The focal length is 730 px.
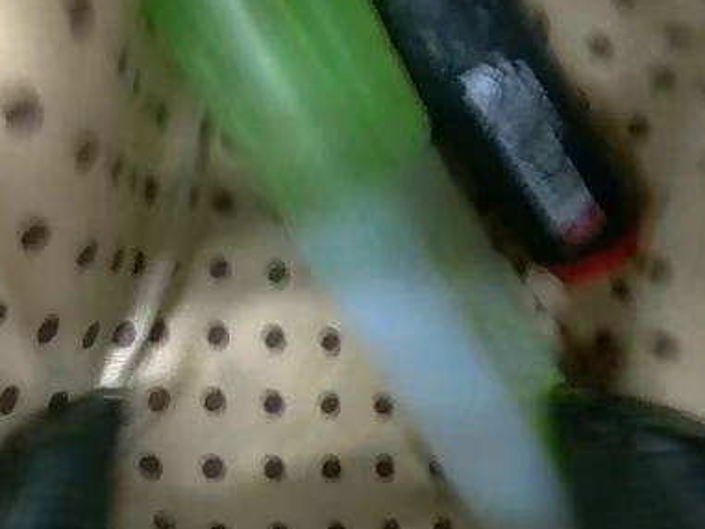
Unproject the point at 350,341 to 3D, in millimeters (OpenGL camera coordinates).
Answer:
(0, -12, -115)

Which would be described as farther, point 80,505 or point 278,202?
point 278,202

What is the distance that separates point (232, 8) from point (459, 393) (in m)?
0.06

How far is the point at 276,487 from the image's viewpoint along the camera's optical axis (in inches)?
4.41

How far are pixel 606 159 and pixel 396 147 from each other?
0.03 metres

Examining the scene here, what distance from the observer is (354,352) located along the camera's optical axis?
11.5cm

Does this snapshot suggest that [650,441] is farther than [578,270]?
No

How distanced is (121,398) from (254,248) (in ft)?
0.10

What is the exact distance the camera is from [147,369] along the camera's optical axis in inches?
4.29

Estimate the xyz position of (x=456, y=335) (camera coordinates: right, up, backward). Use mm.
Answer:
(14, -10, -102)

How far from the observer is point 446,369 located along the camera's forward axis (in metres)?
0.10

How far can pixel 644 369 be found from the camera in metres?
0.11

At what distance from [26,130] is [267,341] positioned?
5.1 cm

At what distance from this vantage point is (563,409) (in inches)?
3.97

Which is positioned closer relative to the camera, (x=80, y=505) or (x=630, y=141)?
(x=80, y=505)

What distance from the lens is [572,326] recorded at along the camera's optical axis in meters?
0.12

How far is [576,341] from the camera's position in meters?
0.12

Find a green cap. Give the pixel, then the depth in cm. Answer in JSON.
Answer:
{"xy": [337, 169], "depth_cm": 9.9}
